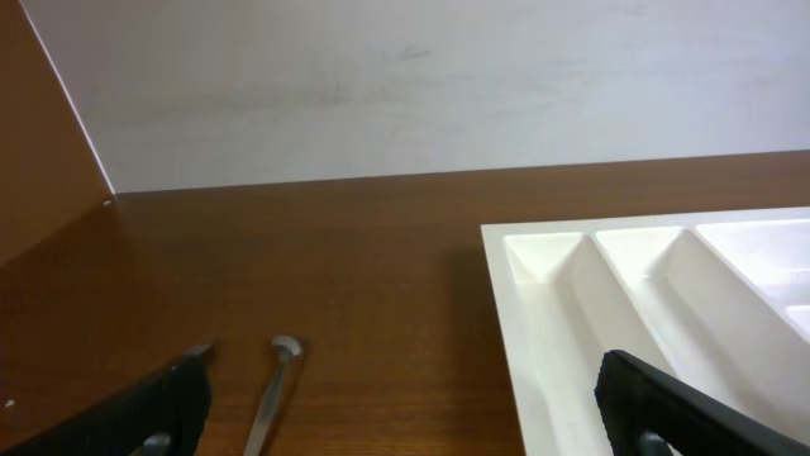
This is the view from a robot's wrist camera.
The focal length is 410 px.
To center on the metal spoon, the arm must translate left.
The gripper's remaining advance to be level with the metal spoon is 19 centimeters.
